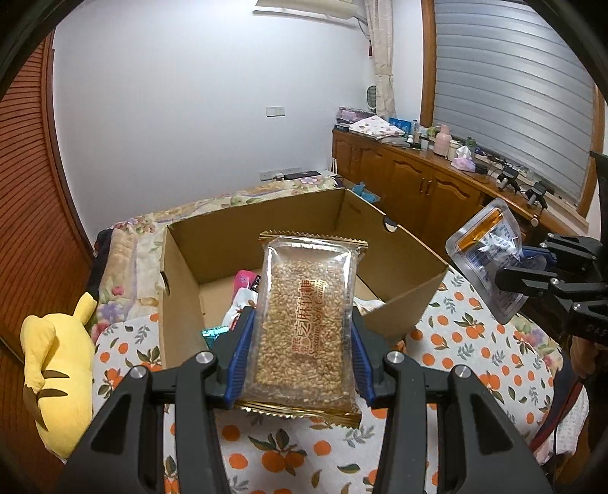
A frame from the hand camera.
How much is the distance from the spot at pixel (x=117, y=144) to the spot at pixel (x=358, y=238)? Measure in meters. Roughly is fine.
1.95 m.
depth of the spot at pixel (x=360, y=301)
Measure in meters. Roughly is fine.
0.34 m.
Determine whether the spot at pixel (x=135, y=141) is located at a distance greater than 0.8 m from the camera.
Yes.
I need to know which of the spot at pixel (x=117, y=144) and the spot at pixel (x=226, y=375) is farther from the camera.
The spot at pixel (x=117, y=144).
How do the spot at pixel (x=418, y=181) and the spot at pixel (x=136, y=411) compare, which is closer to the camera?
The spot at pixel (x=136, y=411).
Compute the norm of the vector from the spot at pixel (x=136, y=411) to the spot at pixel (x=226, y=375). Measure in meters. Roughly is fine.
0.04 m.
What's the straight distance from the spot at pixel (x=135, y=141) over to the spot at pixel (x=360, y=301)? Measure in meters. Roughly is fine.
1.95 m.
